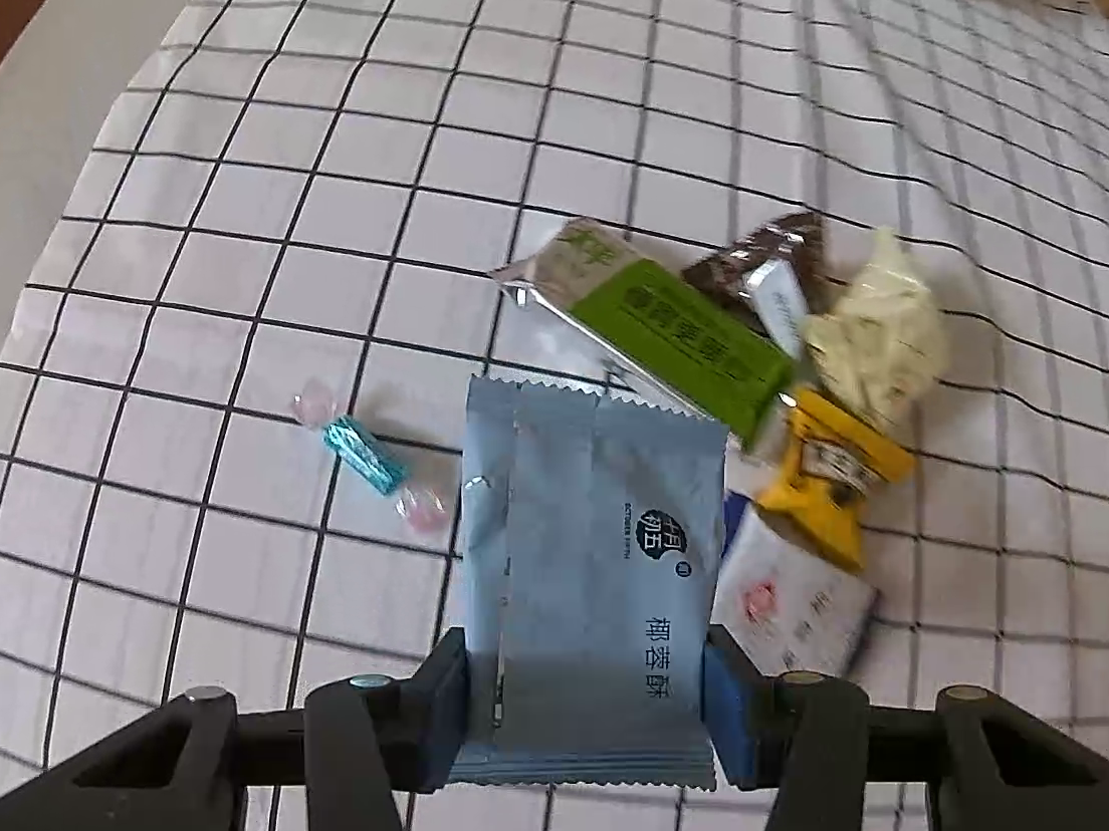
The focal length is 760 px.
Question: Suppose this picture is shown in an ordinary, unmirrored preview. Does the teal wrapped candy seen at [364, 454] appear on the right or left side of the white packet seen at [796, 611]?
Answer: left

Question: Drag the yellow packet seen at [836, 469] horizontally toward the nearest side edge of the frame. Which of its sides is at the back, left or right?
Answer: left

Question: Cutting a taut straight cable from the camera to each object, which object, the grey-blue packet seen at [595, 561] or the dark brown wrapper, gets the longer cable?
Answer: the dark brown wrapper

Question: Would the grey-blue packet seen at [595, 561] take up more of the picture if it were relocated to the white packet seen at [796, 611]'s position?
Answer: no

Question: Scanning this photo from top to bottom, which of the teal wrapped candy seen at [364, 454] or the white packet seen at [796, 611] do you reach last?
Answer: the white packet

Question: Sweeping a sheet leftward across the whole view, which ends up covered last: the teal wrapped candy seen at [364, 454] or the dark brown wrapper?
Answer: the teal wrapped candy

